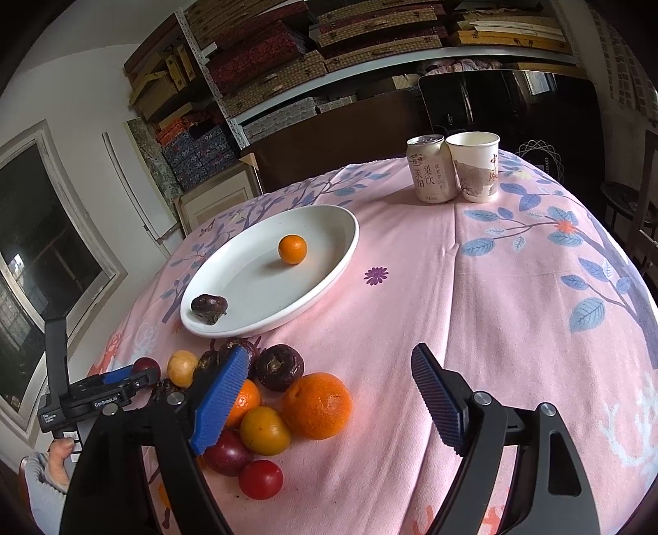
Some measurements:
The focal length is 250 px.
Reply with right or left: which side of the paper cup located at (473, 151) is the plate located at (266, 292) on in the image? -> left
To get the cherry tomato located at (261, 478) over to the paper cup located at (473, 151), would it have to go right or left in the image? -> right
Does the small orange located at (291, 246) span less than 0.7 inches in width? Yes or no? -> no
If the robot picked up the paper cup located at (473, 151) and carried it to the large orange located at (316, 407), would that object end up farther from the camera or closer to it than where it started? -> closer
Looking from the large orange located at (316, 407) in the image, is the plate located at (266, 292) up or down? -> up
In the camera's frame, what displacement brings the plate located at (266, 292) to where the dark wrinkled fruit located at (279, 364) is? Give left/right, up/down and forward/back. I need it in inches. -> right 1.5, then down 2.1, then back 4.3
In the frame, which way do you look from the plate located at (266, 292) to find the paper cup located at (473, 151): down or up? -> up
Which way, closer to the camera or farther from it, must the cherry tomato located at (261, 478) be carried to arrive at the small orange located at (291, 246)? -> farther
